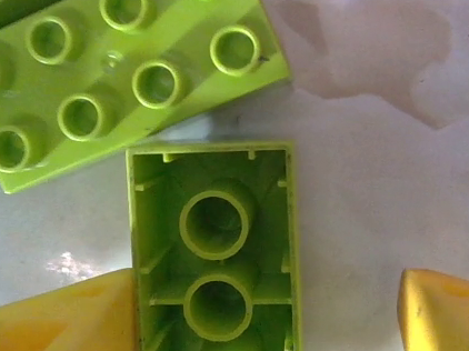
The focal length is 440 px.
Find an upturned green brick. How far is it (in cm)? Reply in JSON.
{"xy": [215, 266], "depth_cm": 9.1}
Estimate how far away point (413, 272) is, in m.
0.088
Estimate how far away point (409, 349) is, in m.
0.090
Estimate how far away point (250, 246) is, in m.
0.098
